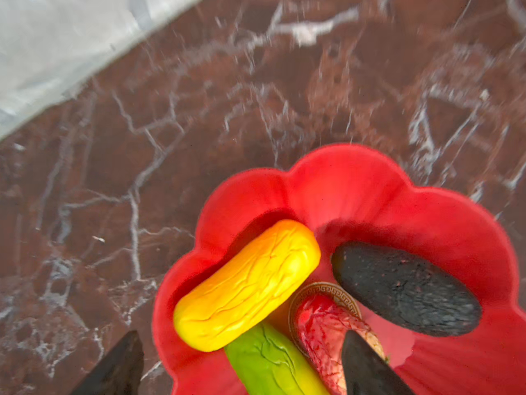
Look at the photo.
Prompt: With the red fruit bowl near (x=487, y=379) as the reference, is the dark avocado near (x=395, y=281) to its left or right in the image?
Response: Left

Prompt: As seen in the frame, should the red fruit bowl near (x=487, y=379) be carried up or down to reach the dark avocado?
Response: Up

Prompt: Along the gripper's pointing axis, does a displacement of 0.9 inches leave the fingertips short of the plane level with the red fruit bowl near (x=487, y=379)? Reply YES or NO.
Response: YES

